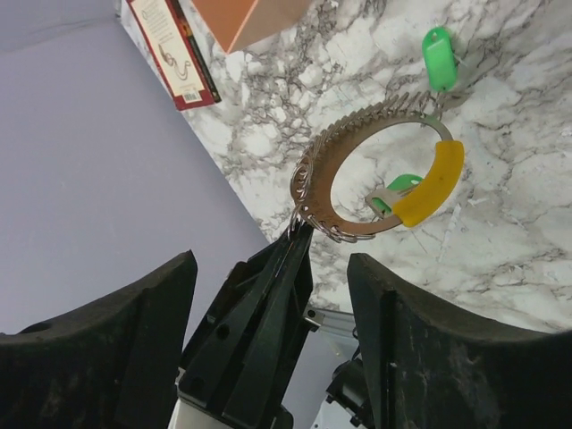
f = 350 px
Determine whether the green key at [438, 49] is positioned to the right of the gripper in the frame.
1: Yes 2: No
1
What advance is still needed to bring the fingertips level with the green key at [438, 49]?
1: 0.17 m 2: 0.10 m 3: 0.03 m 4: 0.06 m
1
